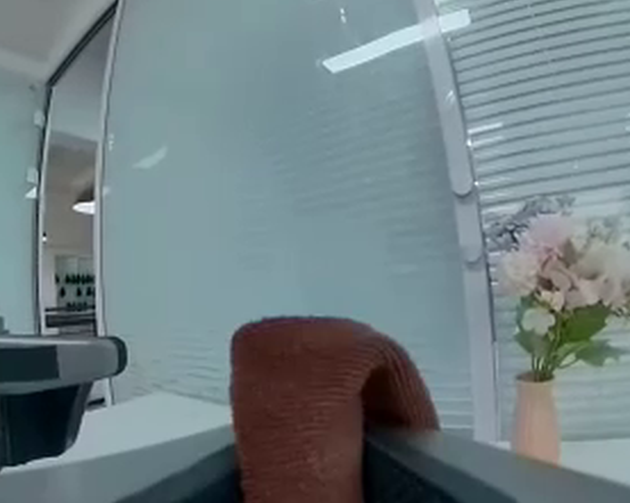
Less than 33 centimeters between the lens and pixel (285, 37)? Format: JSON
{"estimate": false}
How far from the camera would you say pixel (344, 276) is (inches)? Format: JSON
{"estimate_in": 22.8}
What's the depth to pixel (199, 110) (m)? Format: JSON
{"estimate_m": 0.810}
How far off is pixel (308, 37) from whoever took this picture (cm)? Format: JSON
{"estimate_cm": 63.5}
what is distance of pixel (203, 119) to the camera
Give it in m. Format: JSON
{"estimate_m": 0.797}
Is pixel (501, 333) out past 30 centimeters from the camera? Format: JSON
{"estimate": true}
